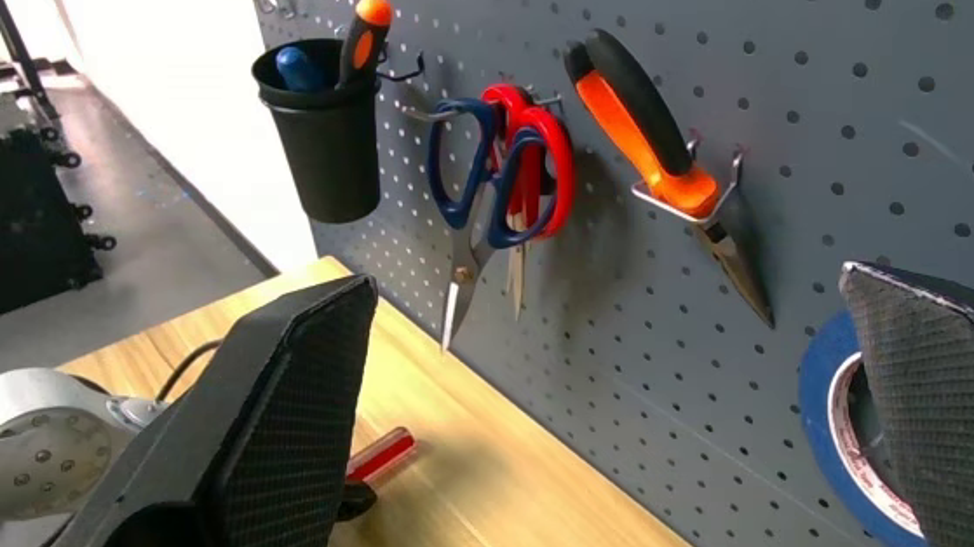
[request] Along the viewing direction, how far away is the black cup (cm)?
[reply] About 45.1 cm
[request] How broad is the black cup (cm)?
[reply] About 6.7 cm
